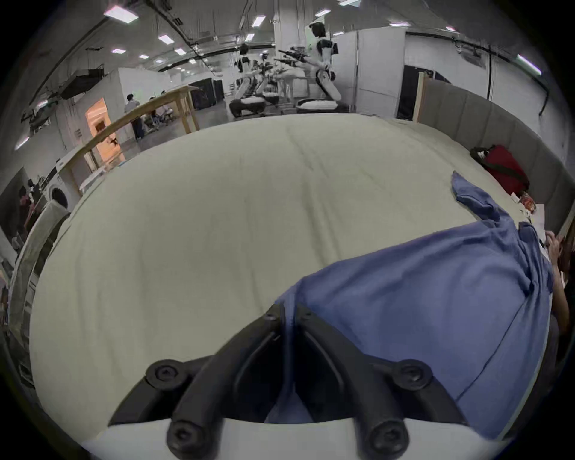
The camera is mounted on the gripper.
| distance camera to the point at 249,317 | 12 cm |
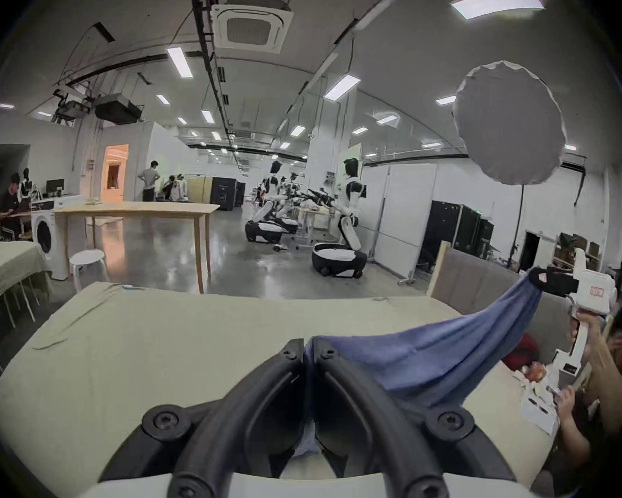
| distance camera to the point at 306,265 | 287 cm |
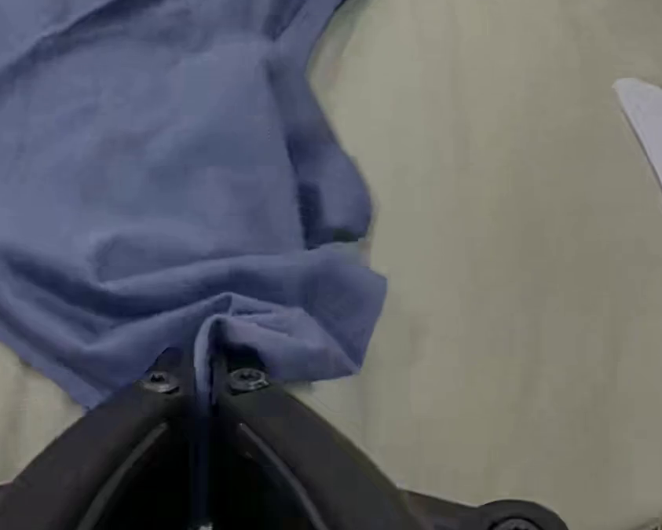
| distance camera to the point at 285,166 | 17 cm |
